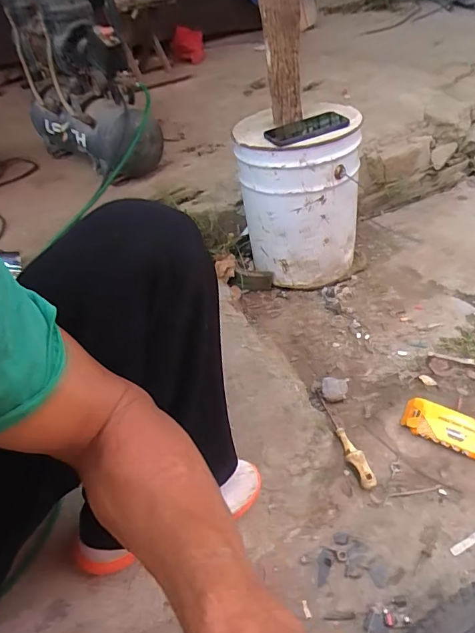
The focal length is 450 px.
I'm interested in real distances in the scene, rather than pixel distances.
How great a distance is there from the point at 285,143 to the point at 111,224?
595mm

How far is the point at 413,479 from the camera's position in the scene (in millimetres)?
753

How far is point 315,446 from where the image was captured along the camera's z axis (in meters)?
0.783

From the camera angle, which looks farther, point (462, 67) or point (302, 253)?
point (462, 67)

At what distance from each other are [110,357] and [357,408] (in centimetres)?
59.0

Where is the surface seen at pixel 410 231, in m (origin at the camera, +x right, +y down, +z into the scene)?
(0.527, -0.259, 1.348)

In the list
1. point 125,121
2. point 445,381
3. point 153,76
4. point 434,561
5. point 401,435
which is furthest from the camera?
point 153,76

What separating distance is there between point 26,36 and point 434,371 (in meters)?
1.330

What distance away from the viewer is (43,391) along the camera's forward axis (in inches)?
10.98

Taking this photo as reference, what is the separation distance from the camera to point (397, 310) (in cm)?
106.5

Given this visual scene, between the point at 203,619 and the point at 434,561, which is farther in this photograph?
the point at 434,561

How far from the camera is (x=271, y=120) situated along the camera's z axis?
1.029 metres

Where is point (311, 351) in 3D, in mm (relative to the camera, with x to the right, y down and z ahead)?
(166, 79, 984)

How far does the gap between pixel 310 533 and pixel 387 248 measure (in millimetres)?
876

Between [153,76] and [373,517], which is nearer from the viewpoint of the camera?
[373,517]

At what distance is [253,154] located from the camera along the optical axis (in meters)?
0.957

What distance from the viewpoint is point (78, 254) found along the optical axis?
0.442 meters

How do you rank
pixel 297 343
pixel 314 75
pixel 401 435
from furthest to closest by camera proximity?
1. pixel 314 75
2. pixel 297 343
3. pixel 401 435

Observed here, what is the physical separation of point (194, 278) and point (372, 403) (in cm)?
57.8

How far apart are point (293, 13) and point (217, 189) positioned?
1.665 feet

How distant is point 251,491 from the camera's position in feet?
2.181

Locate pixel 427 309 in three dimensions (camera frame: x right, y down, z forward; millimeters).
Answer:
(457, -16, 1060)

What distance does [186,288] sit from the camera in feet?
1.364
